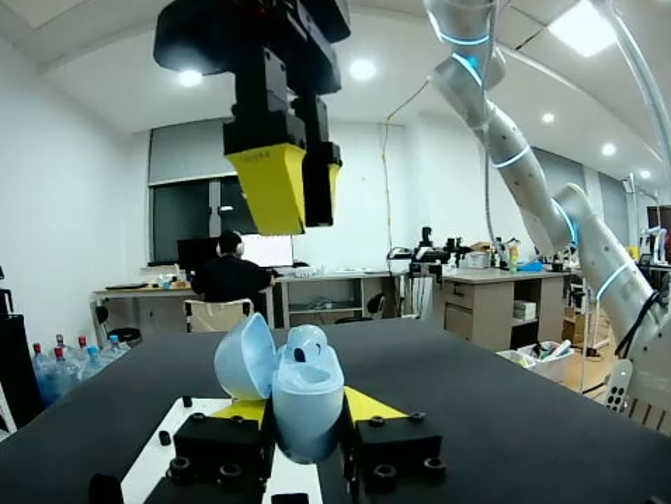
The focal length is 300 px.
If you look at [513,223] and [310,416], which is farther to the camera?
[513,223]

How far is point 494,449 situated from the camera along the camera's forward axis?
19.3cm

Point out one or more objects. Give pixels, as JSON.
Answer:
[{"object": "earbud case", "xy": [299, 389]}]

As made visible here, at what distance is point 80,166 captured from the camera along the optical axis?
1781 mm

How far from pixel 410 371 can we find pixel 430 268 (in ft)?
6.008

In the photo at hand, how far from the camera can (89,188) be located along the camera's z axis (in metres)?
1.929

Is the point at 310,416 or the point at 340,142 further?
the point at 340,142

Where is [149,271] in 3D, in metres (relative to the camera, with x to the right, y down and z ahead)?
(-1.893, 0.169, 2.592)

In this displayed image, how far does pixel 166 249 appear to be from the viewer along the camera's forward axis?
273.8cm

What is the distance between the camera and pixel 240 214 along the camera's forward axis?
2883 mm

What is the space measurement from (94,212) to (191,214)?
104.1 cm

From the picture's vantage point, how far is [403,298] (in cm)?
257.2

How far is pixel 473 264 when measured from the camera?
8.177ft

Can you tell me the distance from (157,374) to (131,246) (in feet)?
9.362

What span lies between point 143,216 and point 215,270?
1.531 metres

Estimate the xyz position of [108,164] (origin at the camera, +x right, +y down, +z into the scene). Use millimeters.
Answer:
(-2219, -943, 2225)

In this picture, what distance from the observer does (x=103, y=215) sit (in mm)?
2156

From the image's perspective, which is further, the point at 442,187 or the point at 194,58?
the point at 442,187
